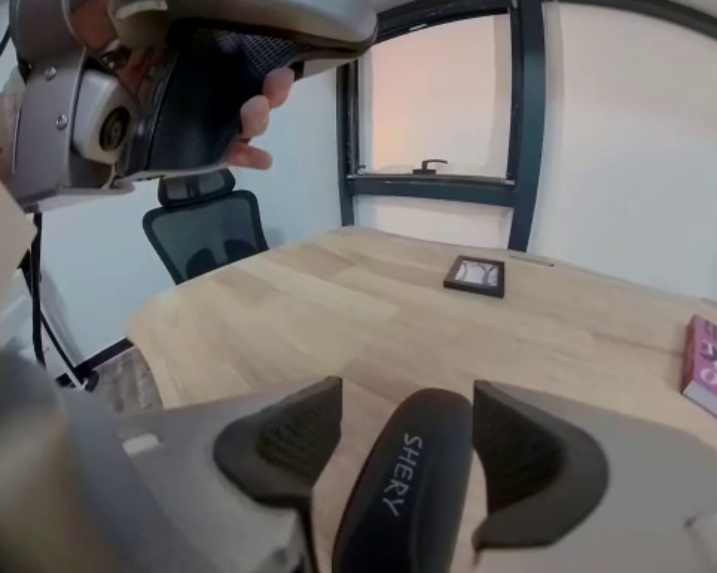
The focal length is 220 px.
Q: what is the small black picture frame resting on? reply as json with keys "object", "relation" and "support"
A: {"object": "small black picture frame", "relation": "on", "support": "table"}
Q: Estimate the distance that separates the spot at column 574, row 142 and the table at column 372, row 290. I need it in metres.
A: 0.905 m
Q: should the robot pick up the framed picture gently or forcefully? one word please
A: gently
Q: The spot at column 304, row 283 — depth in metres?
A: 0.477 m
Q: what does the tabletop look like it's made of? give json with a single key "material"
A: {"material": "wood"}
